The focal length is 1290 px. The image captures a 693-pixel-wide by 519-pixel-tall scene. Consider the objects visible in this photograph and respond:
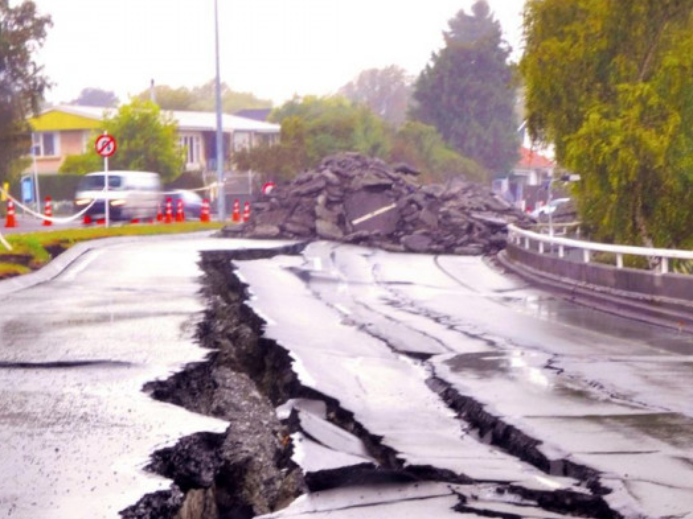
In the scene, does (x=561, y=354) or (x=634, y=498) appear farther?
(x=561, y=354)

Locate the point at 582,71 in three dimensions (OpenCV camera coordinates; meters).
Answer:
(4.28, -3.40, 23.50)

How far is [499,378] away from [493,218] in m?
28.5

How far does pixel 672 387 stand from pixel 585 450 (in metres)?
3.12

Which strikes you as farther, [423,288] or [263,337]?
[423,288]

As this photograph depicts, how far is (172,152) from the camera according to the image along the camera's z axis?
2539 inches

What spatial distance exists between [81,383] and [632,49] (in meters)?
15.6

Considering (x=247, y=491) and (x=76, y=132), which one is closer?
(x=247, y=491)

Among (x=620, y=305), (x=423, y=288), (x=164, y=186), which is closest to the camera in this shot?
(x=620, y=305)

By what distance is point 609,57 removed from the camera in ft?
76.0

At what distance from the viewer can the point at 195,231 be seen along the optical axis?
39.2 metres

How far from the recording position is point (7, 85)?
5110 cm

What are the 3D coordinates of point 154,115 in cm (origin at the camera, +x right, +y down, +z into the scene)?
(-953, -714, 6378)

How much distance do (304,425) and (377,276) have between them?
15877 millimetres

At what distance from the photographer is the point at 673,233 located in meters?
23.4

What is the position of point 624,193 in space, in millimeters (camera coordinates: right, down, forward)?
(4932, -1172, 23012)

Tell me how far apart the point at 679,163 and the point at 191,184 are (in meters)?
48.0

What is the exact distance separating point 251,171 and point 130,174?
19411 mm

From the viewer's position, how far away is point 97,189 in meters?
45.4

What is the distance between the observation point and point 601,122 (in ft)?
74.1

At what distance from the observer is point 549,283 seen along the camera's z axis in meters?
22.8

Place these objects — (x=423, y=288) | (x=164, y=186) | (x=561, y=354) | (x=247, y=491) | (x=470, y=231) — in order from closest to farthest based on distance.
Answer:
(x=247, y=491) → (x=561, y=354) → (x=423, y=288) → (x=470, y=231) → (x=164, y=186)

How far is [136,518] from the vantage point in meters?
6.06
